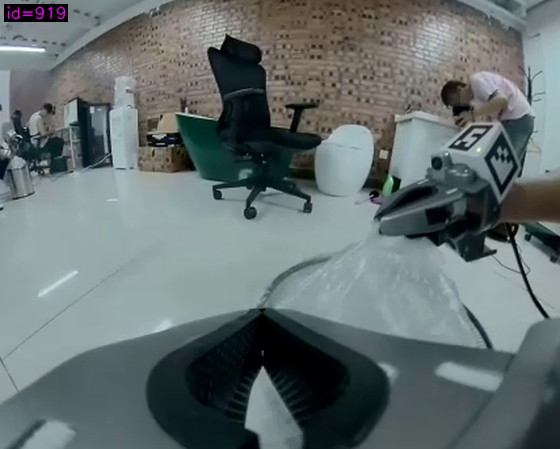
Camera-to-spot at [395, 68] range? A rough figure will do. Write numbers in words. One hundred fifty-nine centimetres
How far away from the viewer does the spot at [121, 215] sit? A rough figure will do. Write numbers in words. Ninety centimetres
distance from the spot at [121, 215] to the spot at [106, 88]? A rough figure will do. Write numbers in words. Three hundred ten centimetres
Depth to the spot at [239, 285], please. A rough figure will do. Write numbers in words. Fifty-seven centimetres
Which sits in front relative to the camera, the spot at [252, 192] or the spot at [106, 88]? The spot at [252, 192]
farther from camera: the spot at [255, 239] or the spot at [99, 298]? The spot at [255, 239]
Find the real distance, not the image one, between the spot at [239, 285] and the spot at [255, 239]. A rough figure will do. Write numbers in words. Twenty-nine centimetres
